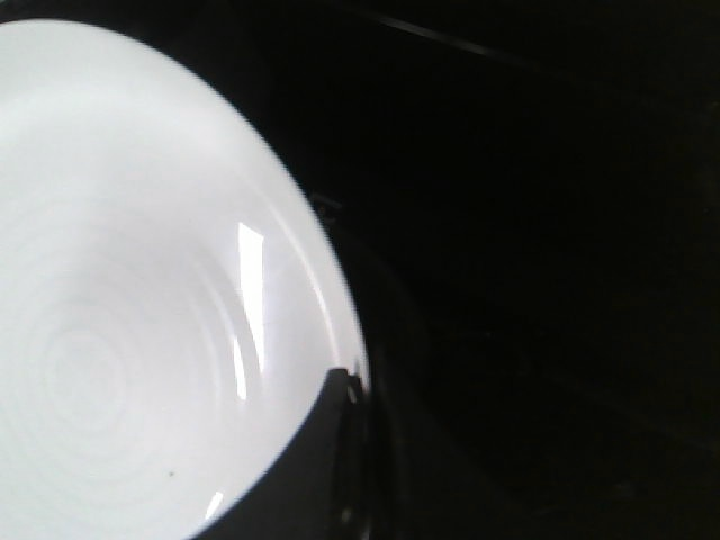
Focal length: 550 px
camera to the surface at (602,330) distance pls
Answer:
~179 mm.
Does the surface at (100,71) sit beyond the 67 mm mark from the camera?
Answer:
Yes.
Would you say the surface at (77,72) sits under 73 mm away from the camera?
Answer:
No.
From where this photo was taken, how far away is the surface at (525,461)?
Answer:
~177 mm.
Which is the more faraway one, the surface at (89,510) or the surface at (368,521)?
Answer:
The surface at (89,510).
